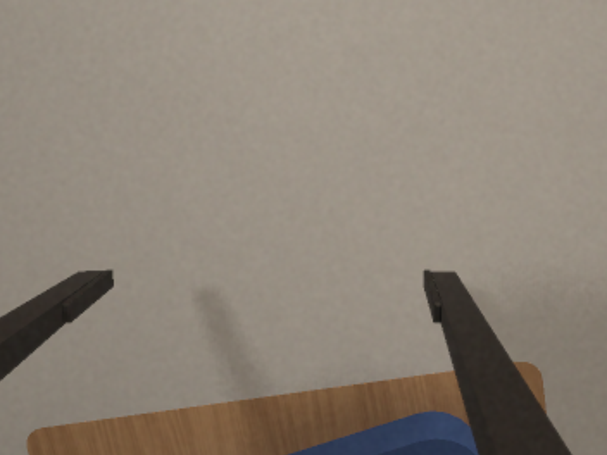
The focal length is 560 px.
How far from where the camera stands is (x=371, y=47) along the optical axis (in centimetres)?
18.7

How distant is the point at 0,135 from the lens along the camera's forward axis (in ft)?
0.706

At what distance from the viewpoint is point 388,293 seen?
8.40 inches

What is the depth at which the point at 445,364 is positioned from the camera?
8.62 inches

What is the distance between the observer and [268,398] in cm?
23.3

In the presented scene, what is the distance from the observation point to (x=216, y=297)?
0.223 m

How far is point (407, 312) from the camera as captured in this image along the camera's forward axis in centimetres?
21.5
